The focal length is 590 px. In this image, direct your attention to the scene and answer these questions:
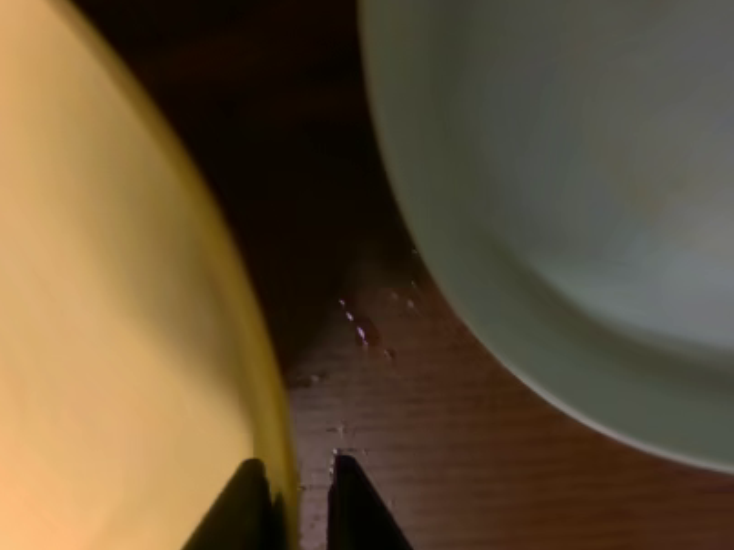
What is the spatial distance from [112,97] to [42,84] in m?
0.012

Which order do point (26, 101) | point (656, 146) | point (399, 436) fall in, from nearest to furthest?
point (26, 101) < point (656, 146) < point (399, 436)

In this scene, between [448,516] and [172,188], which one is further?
[448,516]

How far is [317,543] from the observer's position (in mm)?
150

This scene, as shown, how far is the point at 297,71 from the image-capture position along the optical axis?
0.357 feet

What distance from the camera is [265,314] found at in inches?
4.94

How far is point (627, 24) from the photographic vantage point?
0.364ft

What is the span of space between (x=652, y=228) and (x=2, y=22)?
126 mm

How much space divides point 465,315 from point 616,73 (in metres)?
0.051

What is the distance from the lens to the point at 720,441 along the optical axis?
131mm

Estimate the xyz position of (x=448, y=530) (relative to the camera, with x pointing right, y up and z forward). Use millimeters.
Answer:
(21, -66, 153)

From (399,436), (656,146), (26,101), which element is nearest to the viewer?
(26,101)

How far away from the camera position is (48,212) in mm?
104

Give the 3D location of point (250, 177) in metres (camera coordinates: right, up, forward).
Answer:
(-0.023, 0.019, 0.115)

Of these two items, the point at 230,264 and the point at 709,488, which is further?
the point at 709,488

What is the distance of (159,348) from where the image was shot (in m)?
0.113

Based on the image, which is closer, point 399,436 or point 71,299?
point 71,299

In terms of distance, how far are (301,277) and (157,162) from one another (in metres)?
0.037

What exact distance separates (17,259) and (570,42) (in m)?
0.111

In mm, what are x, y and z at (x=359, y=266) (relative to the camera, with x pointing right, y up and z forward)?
(-2, 2, 124)

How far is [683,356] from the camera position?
135mm

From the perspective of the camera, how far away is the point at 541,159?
0.387 feet

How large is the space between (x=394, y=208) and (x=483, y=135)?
0.070 feet
